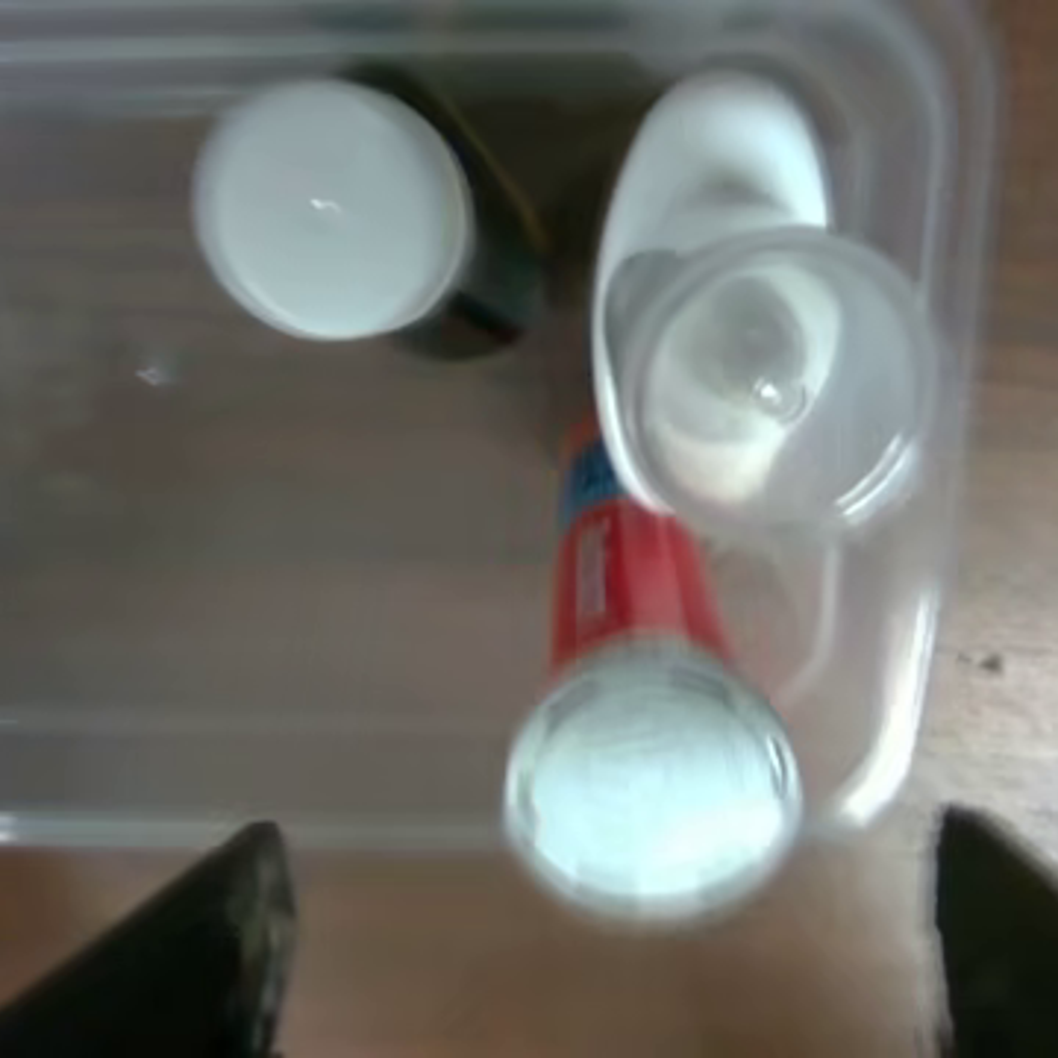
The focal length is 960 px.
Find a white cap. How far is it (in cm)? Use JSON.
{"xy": [330, 177], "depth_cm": 11.1}
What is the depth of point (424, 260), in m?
0.114
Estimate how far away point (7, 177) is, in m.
0.225
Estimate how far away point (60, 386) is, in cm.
24.1
